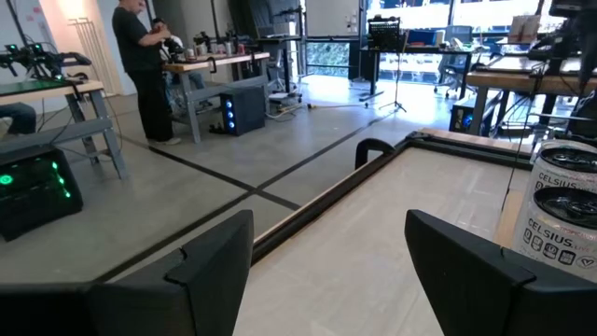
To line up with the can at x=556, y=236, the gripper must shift right.
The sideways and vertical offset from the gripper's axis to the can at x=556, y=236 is 6.4 in to the right and 2.2 in down.
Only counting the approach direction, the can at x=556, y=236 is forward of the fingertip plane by 3.1 in.
